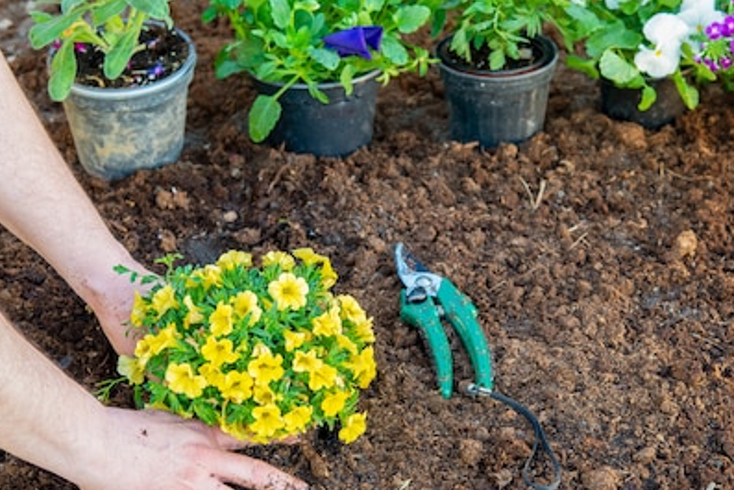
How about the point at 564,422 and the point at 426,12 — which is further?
the point at 426,12

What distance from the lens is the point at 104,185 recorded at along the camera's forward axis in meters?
2.93

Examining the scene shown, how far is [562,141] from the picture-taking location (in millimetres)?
3010

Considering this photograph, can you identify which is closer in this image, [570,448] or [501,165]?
[570,448]

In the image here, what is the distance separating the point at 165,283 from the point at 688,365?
102 centimetres

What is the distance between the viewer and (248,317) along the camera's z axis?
6.79 feet

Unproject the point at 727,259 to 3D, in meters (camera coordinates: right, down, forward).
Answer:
(0.78, 0.03, 2.70)

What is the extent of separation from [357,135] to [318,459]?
98 cm

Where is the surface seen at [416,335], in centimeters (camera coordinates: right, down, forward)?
(10, 18, 249)

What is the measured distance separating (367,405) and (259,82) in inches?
36.8

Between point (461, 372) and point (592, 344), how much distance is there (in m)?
0.28

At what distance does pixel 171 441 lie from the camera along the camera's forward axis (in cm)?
213

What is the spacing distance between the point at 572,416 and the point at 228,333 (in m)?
0.70

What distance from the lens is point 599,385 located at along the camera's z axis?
240cm

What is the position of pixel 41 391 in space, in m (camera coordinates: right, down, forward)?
(-0.49, 0.22, 1.91)

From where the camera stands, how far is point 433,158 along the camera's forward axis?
2956 mm

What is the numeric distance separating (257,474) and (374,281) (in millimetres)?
583

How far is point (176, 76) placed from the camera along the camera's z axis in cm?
287

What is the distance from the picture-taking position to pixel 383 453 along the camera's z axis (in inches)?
89.3

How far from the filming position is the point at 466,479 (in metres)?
2.23

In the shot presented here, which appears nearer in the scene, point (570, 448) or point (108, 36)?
point (570, 448)
